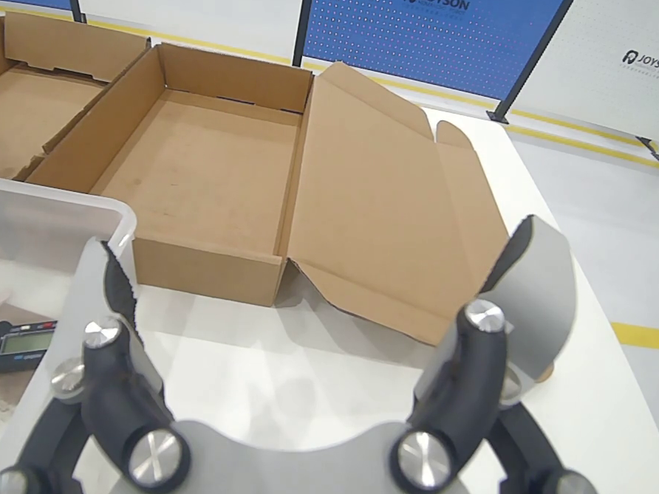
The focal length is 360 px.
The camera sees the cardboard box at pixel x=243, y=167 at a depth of 42 cm.
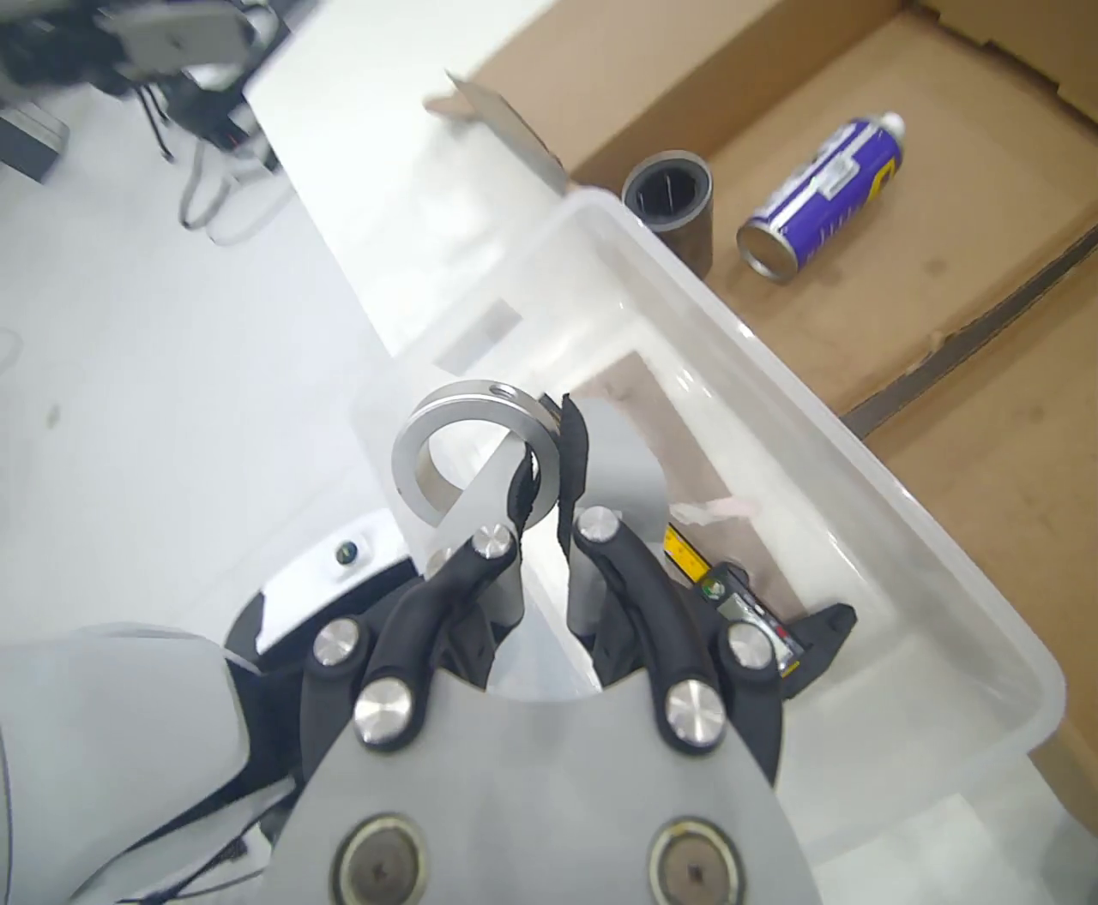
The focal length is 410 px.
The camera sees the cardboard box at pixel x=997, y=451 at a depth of 20 cm.
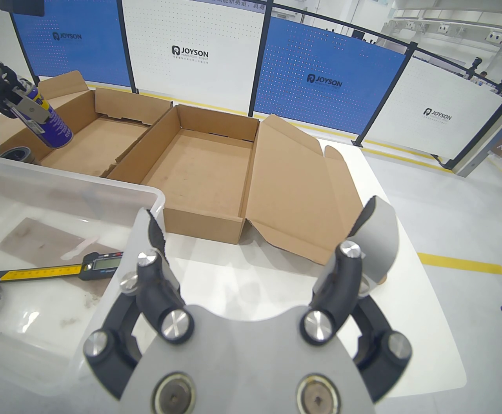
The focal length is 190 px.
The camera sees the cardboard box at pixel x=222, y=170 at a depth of 42 cm.
